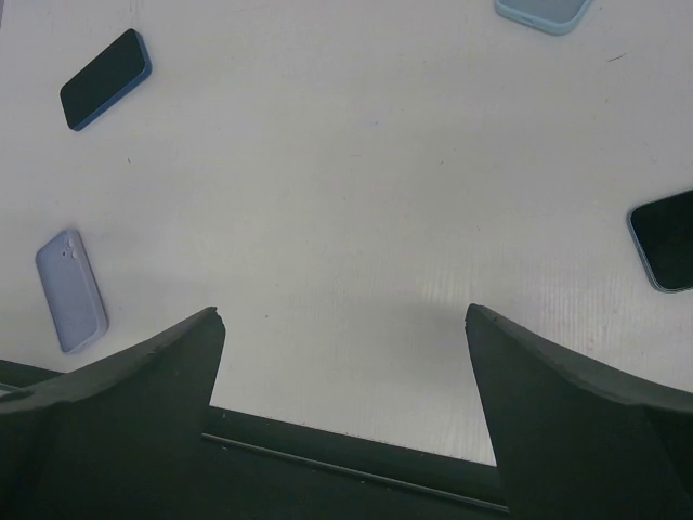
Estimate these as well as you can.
Q: How far from the camera would you say pixel (210, 55) is? I need it in m.
A: Approximately 0.502 m.
Q: Which is the far one, pixel (546, 174) or pixel (121, 393)?
A: Pixel (546, 174).
Q: Which sits closer to the camera, pixel (573, 356) or pixel (471, 459), in this frame?
A: Pixel (573, 356).
Q: Which is the far one, pixel (540, 128) or pixel (274, 198)?
A: Pixel (274, 198).
Q: Give me the direct distance from pixel (546, 174) to pixel (274, 198). I need it in m.
A: Approximately 0.267 m.
Q: What's the length of the vector from pixel (540, 128) to pixel (573, 356)? I need it in m.
A: Approximately 0.326 m.
